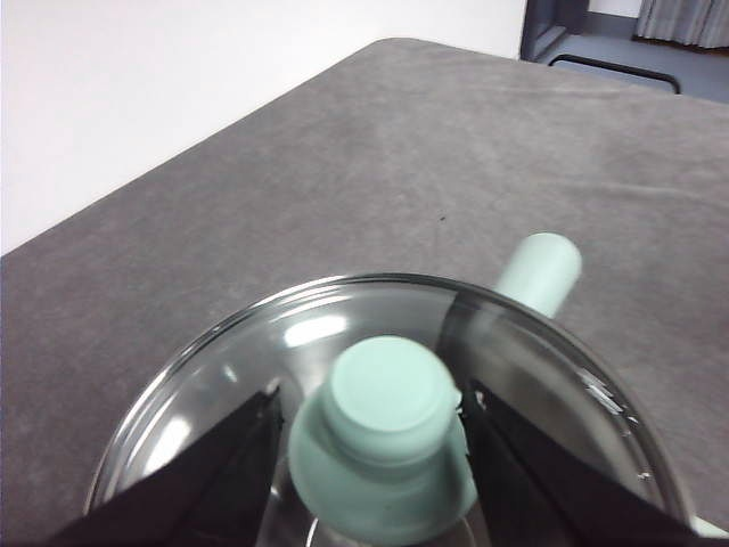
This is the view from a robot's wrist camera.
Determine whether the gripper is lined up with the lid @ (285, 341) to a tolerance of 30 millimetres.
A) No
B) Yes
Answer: A)
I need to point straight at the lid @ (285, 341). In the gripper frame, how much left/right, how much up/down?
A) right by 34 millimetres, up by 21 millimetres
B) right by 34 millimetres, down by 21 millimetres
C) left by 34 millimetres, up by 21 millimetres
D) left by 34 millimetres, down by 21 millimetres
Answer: D)
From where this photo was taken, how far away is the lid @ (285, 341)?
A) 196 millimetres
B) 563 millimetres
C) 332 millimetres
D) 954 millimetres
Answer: A)
